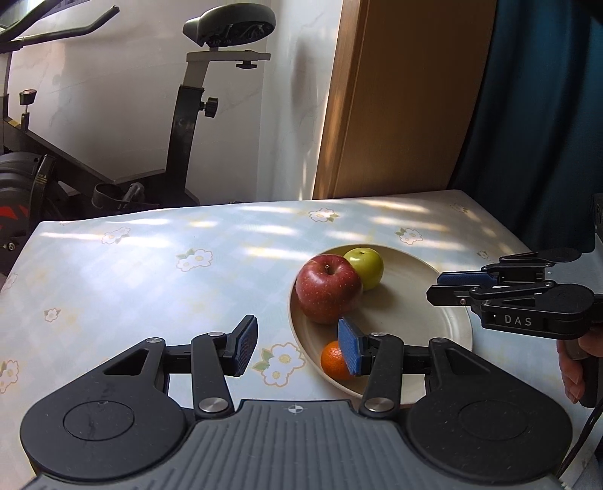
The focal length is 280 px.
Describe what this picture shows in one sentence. A gripper faces a table with a floral cloth and a plate of fruit, while another gripper reaches in from the right and an exercise bike stands in the background.
Estimate depth: point (185, 230). (Unit: millimetres) 368
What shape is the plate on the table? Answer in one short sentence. The plate is round.
How far into the scene is the large red apple at (327, 289), counting from the camera (millimetres)? 236
Identify the one closer to the camera: the small orange mandarin at (334, 360) or the pale floral-print tabletop at (170, 271). small orange mandarin
Is point (372, 264) less than 440mm out from the lens? Reply YES or NO. YES.
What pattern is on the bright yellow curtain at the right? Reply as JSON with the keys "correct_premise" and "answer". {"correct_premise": false, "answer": "The curtain at the right is dark blue, not bright yellow, and it has no clear pattern."}
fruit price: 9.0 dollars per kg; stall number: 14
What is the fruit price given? 9.0 dollars per kg
